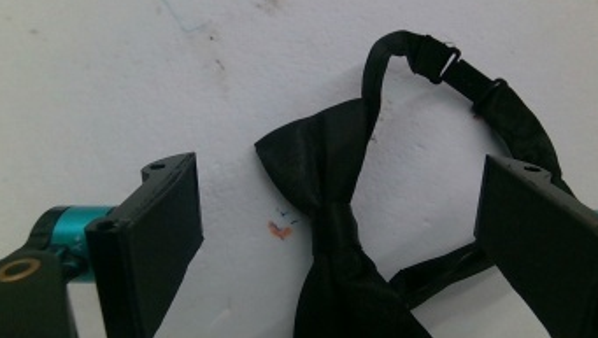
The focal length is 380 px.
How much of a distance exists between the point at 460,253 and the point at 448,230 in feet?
0.04

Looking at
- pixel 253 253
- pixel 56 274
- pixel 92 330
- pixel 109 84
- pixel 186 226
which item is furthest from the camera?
pixel 109 84

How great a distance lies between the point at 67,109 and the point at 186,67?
5.4cm

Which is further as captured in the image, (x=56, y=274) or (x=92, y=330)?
(x=92, y=330)

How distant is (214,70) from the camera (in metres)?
0.17

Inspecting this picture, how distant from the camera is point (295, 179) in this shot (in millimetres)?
141

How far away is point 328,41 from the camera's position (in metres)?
0.18

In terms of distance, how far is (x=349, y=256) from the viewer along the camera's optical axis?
0.13m

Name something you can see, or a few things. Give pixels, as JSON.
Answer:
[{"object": "black bow tie", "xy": [342, 246]}]

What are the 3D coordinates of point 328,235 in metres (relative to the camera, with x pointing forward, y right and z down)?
(0.130, 0.010, 0.022)

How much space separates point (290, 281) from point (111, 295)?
0.08 metres

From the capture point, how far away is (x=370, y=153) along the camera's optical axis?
0.512 ft

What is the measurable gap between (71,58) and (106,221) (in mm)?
140

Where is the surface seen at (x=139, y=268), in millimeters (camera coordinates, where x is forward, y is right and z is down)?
(71, -29, 18)

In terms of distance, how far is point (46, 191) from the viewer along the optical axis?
15.2cm

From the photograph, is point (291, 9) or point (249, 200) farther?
point (291, 9)

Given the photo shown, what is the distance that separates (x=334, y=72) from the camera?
169mm

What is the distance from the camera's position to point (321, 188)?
0.14 meters
